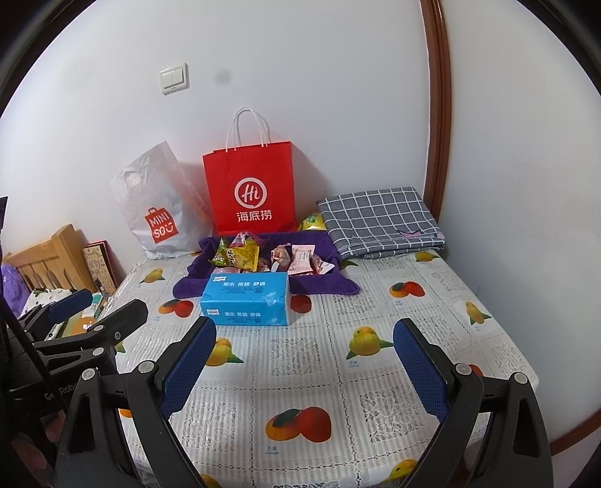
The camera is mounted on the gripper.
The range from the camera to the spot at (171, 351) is 8 centimeters.
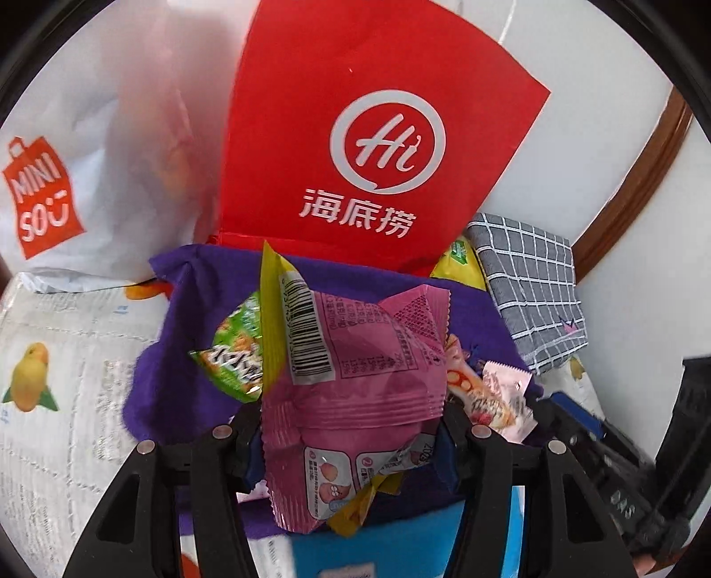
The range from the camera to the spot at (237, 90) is 12 centimeters.
